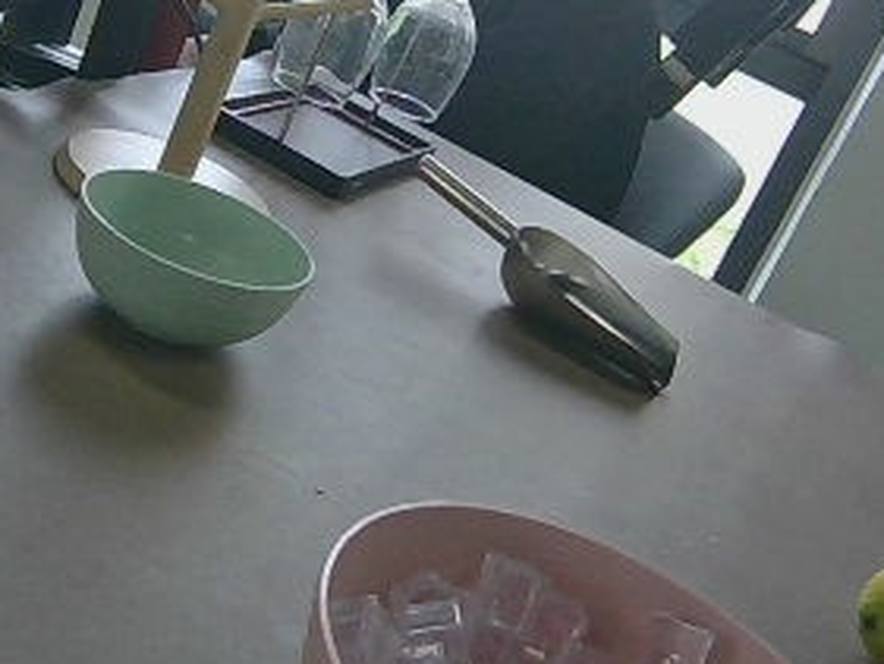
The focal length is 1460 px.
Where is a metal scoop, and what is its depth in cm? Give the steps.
Position in the image: (564, 294)
Endpoints: (422, 158), (663, 385)
Size in pixels = sqrt((663 - 422)^2 + (385 - 158)^2) = 331 px
Physical size: about 24.0 cm
Distance from the camera = focal length * physical size / size in pixels = 1460 * 24.0 / 331 = 105.9 cm
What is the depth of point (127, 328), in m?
0.773
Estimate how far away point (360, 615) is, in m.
0.469
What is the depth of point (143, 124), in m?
1.087
